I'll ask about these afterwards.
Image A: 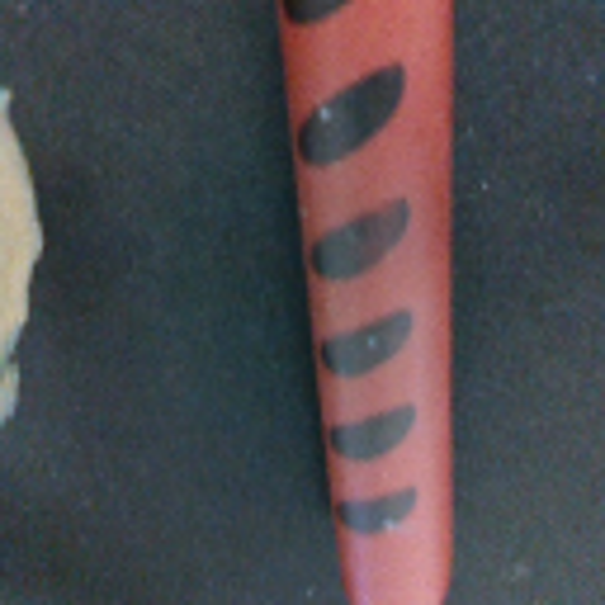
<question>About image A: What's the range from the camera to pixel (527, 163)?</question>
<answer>8 centimeters</answer>
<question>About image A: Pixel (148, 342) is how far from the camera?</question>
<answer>10 centimeters</answer>
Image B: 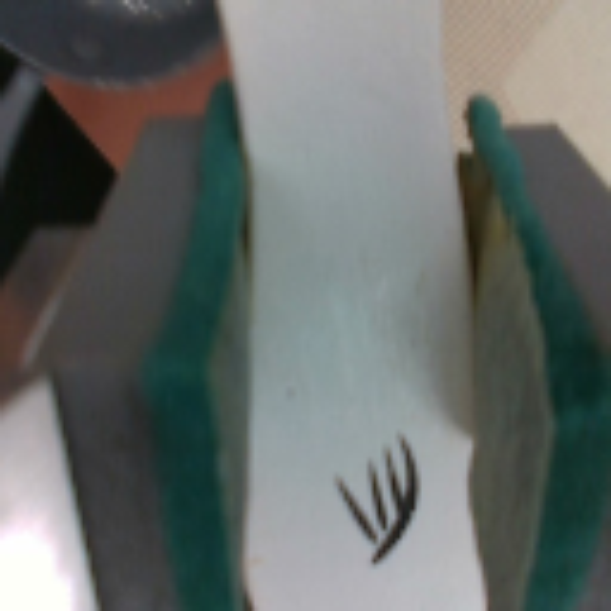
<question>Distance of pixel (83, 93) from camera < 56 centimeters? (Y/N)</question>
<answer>Y</answer>
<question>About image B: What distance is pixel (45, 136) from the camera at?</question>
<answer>25 centimeters</answer>
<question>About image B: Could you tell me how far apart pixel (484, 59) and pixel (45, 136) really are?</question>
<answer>18 centimeters</answer>
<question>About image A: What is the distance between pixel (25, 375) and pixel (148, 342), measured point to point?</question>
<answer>2 centimeters</answer>
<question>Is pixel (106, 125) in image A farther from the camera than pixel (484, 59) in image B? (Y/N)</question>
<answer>N</answer>
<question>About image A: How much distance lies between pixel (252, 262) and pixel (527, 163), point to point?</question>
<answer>4 centimeters</answer>
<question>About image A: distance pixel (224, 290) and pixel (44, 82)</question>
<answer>3 centimeters</answer>
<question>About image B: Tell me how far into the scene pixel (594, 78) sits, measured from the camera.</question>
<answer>25 centimeters</answer>
